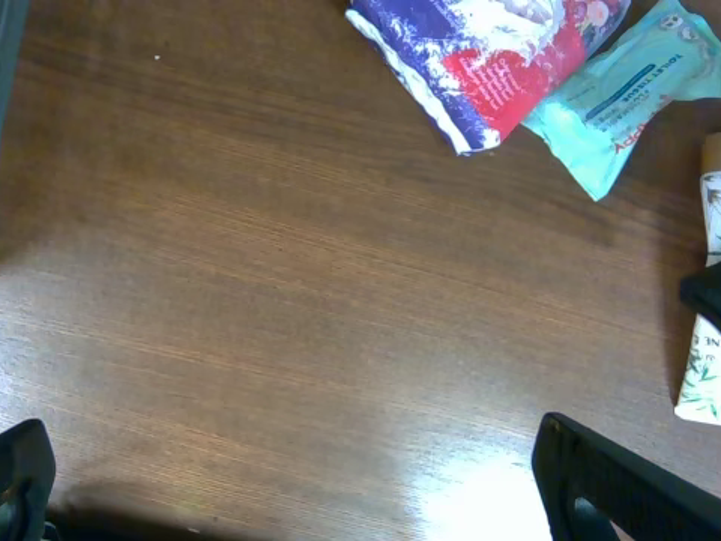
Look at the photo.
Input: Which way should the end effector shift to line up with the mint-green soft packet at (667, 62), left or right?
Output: right
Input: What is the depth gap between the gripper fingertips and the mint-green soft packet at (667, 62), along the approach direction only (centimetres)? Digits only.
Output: 26
